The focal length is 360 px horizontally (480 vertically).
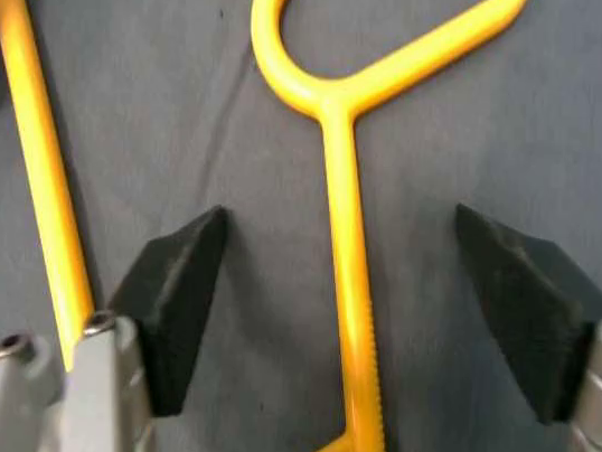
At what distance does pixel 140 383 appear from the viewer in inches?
3.17

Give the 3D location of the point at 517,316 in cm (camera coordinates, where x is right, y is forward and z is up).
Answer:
(5.9, 9.7, -1.9)

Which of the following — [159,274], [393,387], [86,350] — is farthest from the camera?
[393,387]

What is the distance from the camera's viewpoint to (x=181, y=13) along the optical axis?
0.478ft

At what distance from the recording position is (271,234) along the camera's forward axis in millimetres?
136

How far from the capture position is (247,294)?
0.134 meters

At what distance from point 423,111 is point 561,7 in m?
0.069

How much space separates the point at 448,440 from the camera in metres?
0.125

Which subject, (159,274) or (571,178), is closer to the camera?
(159,274)

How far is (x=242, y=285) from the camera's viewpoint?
0.441 ft

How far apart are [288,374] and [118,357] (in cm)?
6.8

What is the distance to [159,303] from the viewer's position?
87 millimetres

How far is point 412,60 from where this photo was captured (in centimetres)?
13.5

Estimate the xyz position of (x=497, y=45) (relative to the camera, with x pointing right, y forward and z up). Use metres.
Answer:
(0.078, 0.142, 0.054)

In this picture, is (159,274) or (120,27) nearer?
(159,274)

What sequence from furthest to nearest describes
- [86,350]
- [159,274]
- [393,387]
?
[393,387], [159,274], [86,350]

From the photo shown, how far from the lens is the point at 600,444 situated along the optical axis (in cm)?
7.6

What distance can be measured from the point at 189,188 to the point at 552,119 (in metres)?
0.140

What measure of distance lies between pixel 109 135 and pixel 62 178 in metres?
0.021

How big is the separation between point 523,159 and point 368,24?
0.071 m

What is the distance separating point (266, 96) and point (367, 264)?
0.205 ft

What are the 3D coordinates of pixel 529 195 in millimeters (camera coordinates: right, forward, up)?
(85, 132, 9)
